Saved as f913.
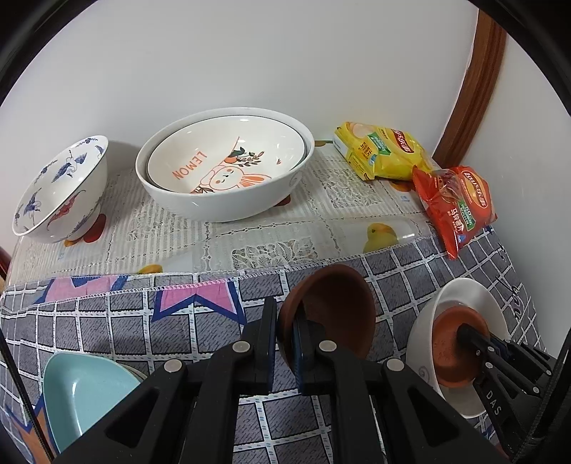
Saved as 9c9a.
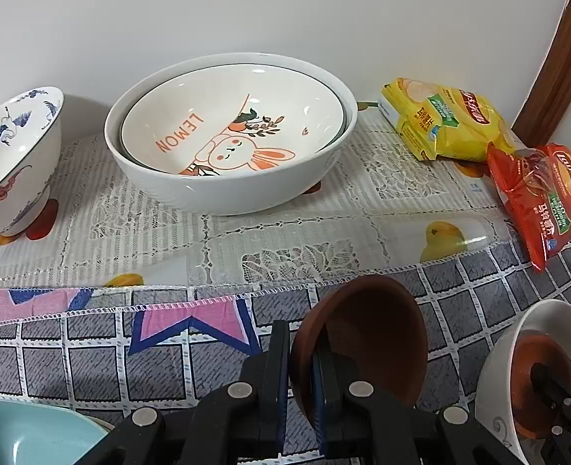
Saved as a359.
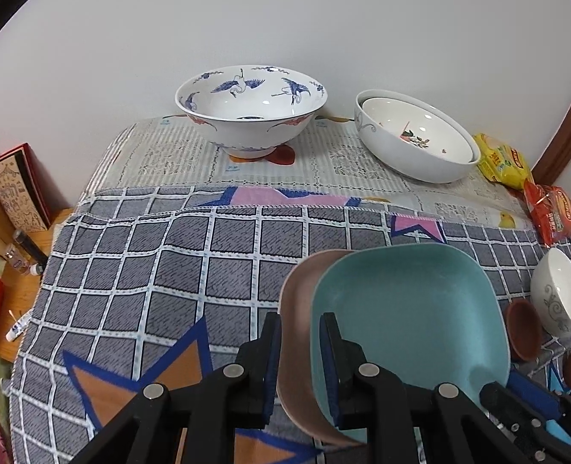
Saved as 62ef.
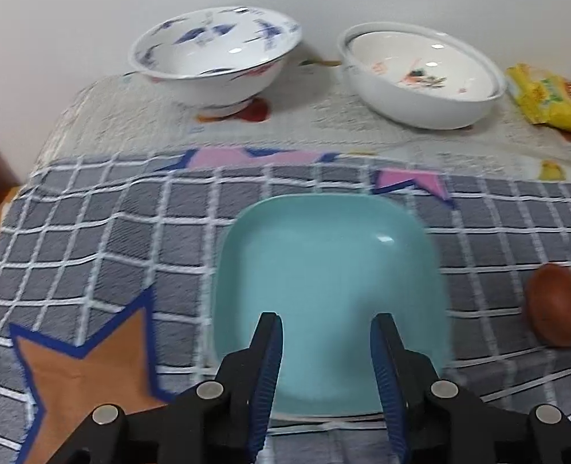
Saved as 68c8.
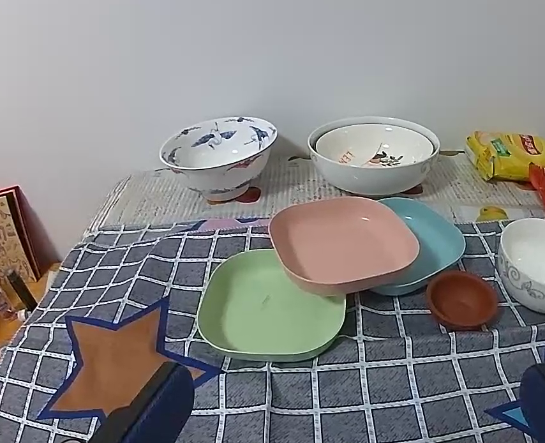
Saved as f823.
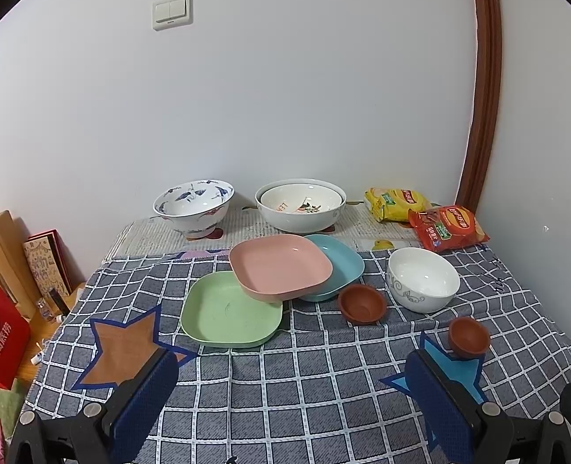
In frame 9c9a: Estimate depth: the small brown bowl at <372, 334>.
0.134 m.

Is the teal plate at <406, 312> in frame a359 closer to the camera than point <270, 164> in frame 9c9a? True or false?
True.

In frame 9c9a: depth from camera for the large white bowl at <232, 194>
0.180 m.

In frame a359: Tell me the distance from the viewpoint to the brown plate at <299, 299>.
0.171 m.

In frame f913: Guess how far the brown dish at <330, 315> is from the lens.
0.136 m.

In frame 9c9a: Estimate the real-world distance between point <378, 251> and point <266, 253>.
0.081 m.

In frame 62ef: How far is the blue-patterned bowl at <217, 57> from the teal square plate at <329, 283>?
0.324 m.

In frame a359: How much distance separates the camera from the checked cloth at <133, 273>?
0.197 m.

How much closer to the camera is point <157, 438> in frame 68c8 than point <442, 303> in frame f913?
0.060 m.

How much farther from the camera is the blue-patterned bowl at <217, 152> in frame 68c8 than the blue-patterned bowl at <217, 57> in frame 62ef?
0.260 m.

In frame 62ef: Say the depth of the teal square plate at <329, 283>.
0.238 m.

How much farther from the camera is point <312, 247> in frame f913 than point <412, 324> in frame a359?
0.068 m.

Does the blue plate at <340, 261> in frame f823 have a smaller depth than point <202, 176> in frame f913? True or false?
False.

